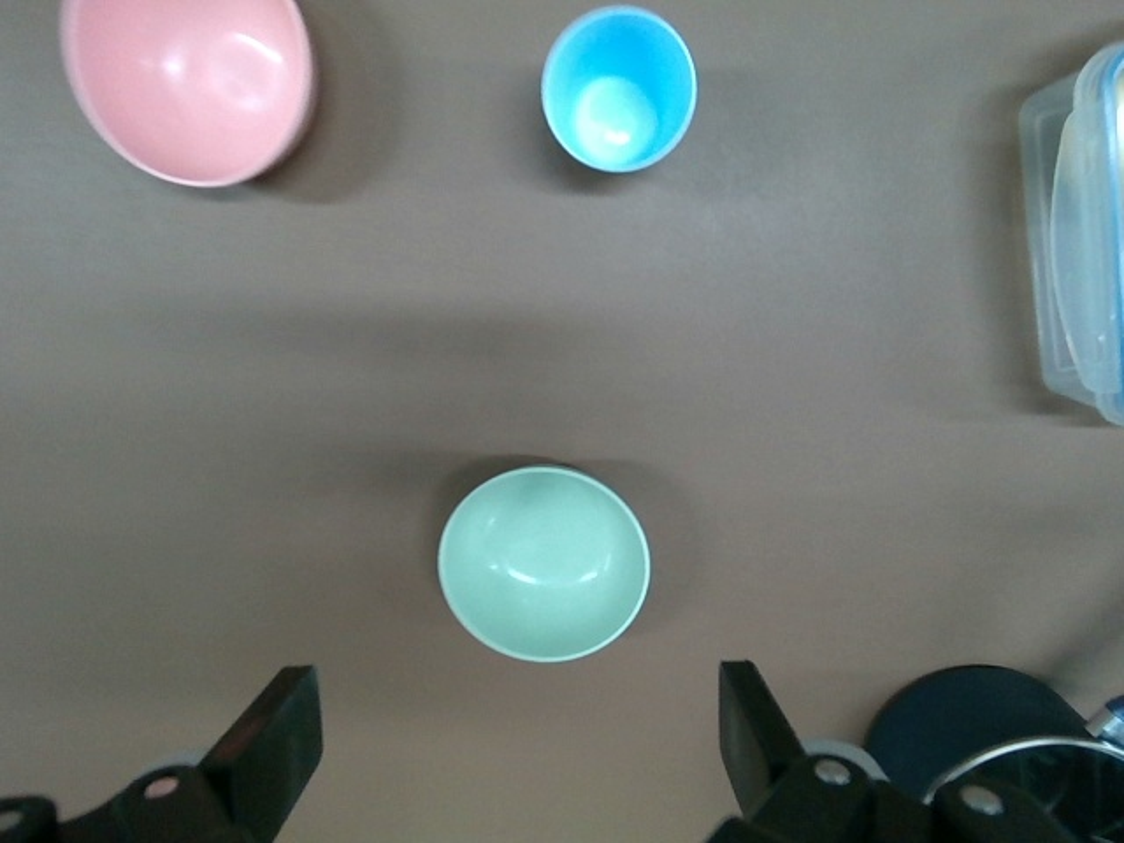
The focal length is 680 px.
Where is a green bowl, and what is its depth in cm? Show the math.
Position in the image: (545, 566)
Edge pixels: (439, 563), (648, 563)
Apparent span = 648 - 439 = 209 px
Actual span ≈ 13.7 cm
Distance from the camera = focal length · actual span / apparent span = 680 · 13.7 / 209 = 44.6 cm
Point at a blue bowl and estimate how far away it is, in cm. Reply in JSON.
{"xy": [619, 71], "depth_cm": 39.1}
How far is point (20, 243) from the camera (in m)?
0.450
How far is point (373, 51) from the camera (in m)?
0.410
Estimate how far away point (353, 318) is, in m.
0.451
